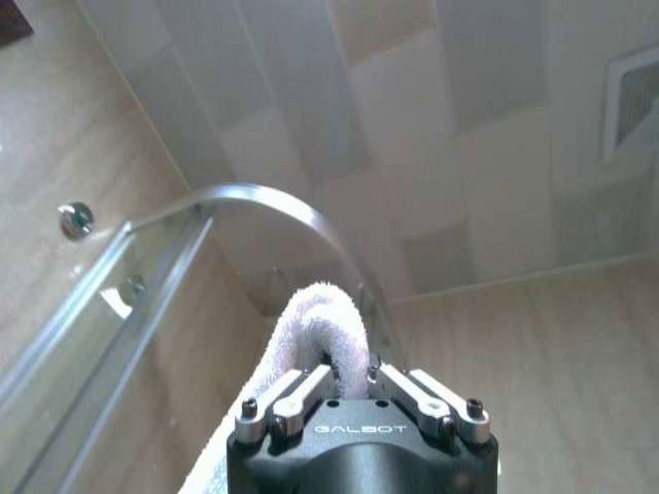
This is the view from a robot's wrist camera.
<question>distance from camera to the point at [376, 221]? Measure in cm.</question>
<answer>146.0 centimeters.</answer>
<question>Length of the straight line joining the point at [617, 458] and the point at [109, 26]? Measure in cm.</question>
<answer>205.4 centimeters.</answer>
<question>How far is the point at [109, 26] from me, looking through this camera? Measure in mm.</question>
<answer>1272 millimeters.</answer>
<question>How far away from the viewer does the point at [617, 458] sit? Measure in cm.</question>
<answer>98.8 centimeters.</answer>
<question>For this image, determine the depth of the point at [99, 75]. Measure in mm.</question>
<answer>1299 millimeters.</answer>
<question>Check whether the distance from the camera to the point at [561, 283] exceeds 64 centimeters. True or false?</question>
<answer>True.</answer>
